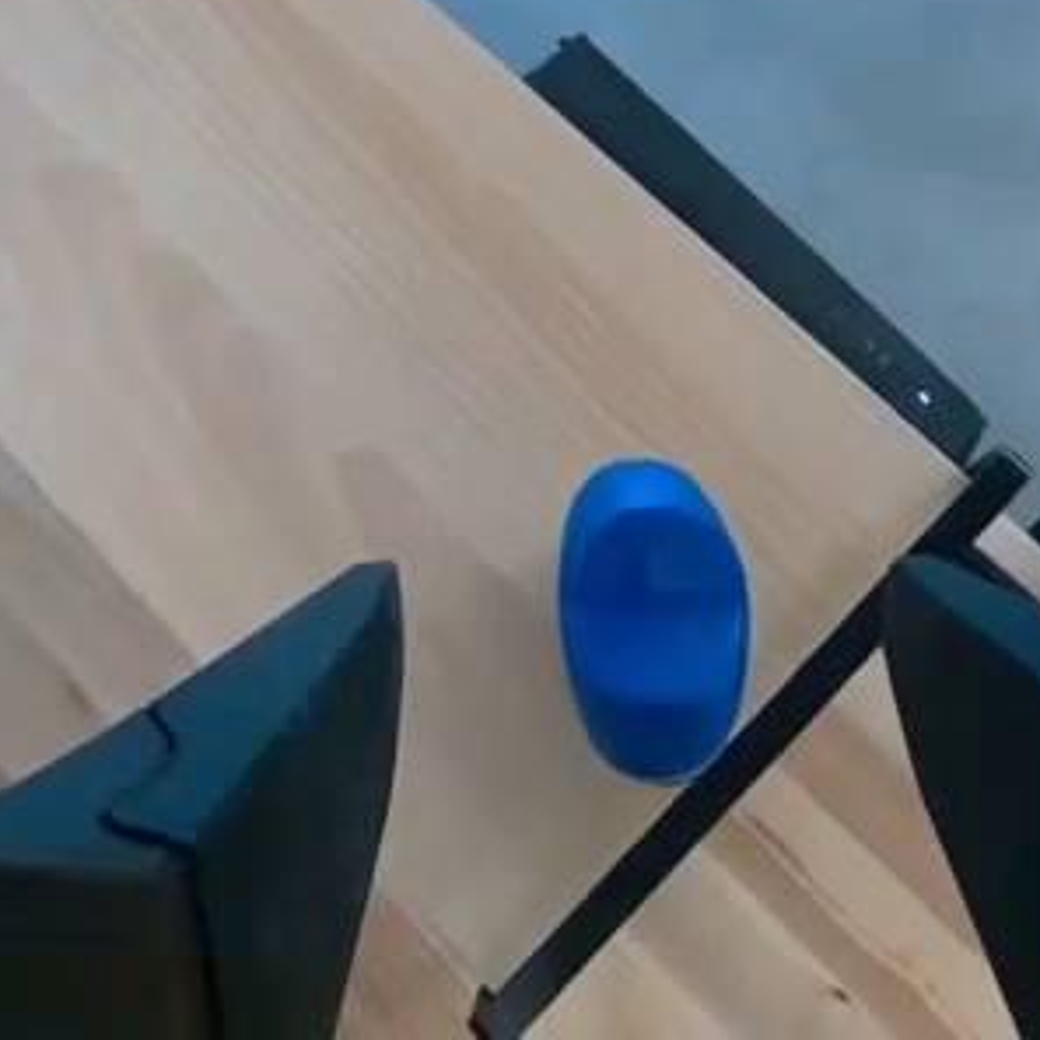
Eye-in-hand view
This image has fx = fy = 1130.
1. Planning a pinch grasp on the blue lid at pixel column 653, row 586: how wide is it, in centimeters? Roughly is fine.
about 4 centimeters
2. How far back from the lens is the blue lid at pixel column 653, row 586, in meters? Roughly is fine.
about 0.24 meters
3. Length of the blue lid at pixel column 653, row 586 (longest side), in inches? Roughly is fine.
about 3 inches
